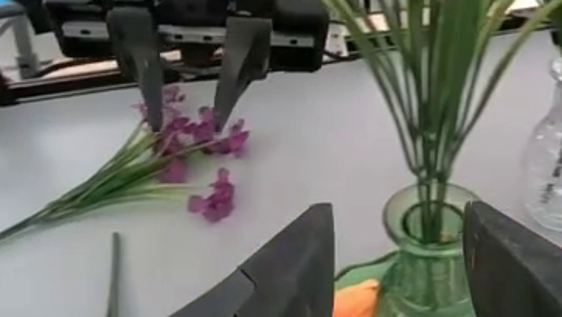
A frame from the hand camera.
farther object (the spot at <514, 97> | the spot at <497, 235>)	the spot at <514, 97>
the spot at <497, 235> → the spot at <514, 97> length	511 millimetres
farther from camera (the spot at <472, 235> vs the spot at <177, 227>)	the spot at <177, 227>
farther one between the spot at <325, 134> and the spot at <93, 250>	the spot at <325, 134>
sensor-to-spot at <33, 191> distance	553 millimetres
